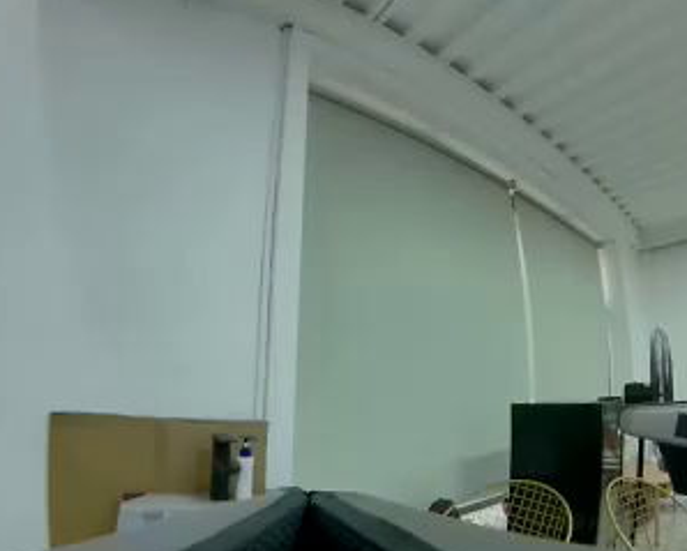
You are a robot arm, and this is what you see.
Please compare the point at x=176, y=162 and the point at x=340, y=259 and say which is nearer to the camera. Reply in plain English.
Pretty sure it's the point at x=176, y=162.

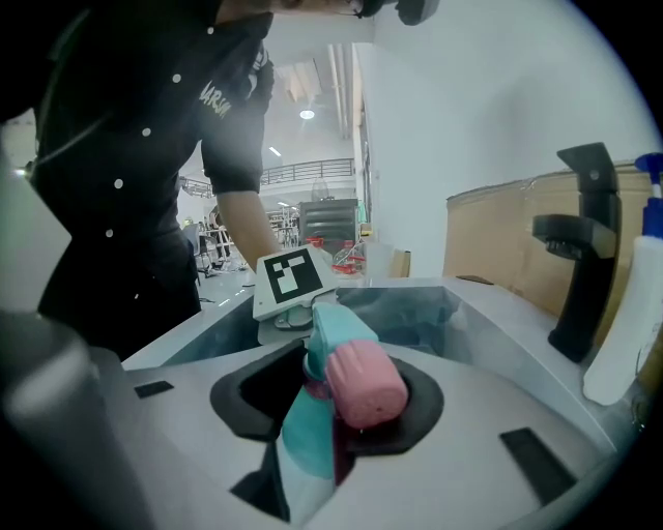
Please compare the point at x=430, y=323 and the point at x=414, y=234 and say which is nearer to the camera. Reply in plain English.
Pretty sure it's the point at x=430, y=323.

